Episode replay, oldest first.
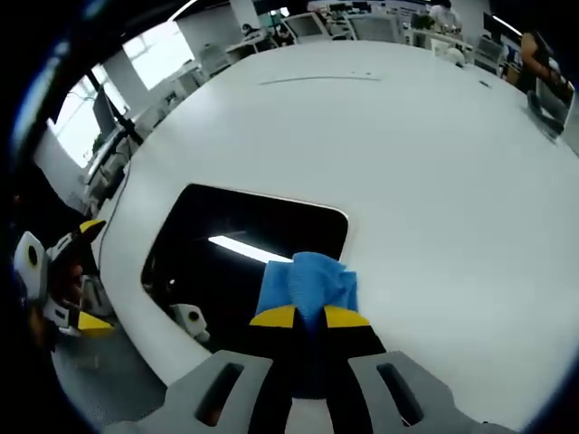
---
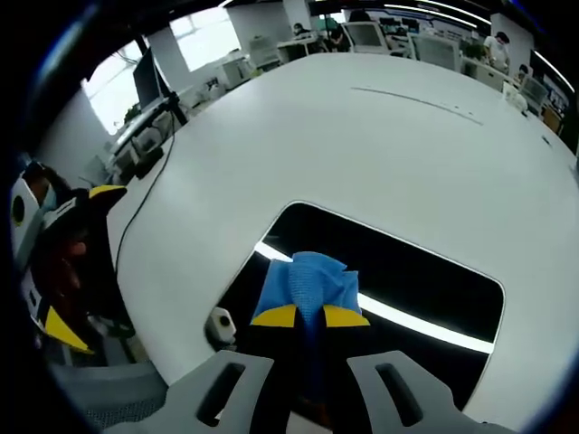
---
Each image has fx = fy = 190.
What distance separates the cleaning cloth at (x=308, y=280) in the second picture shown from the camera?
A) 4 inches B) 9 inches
A)

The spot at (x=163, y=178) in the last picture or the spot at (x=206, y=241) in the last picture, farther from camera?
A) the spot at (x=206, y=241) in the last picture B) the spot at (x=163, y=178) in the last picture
B)

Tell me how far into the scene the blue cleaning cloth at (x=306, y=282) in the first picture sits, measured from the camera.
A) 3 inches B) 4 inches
B)

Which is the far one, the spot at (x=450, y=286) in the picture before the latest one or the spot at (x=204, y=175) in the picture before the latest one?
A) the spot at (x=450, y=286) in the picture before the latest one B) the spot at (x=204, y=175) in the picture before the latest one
B)

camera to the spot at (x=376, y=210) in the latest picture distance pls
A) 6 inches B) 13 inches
A)

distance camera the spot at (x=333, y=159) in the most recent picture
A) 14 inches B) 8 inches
B)

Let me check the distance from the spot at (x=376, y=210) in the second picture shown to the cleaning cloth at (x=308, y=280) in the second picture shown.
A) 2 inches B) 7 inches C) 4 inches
C)

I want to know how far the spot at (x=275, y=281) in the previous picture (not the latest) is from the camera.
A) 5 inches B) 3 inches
A)

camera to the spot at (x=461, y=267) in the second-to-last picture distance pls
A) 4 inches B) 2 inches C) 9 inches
A)

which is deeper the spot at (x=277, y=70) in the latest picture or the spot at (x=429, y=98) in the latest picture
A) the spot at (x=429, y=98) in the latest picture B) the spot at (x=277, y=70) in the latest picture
B)

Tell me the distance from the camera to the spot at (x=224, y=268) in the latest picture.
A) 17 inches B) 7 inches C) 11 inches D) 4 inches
B)

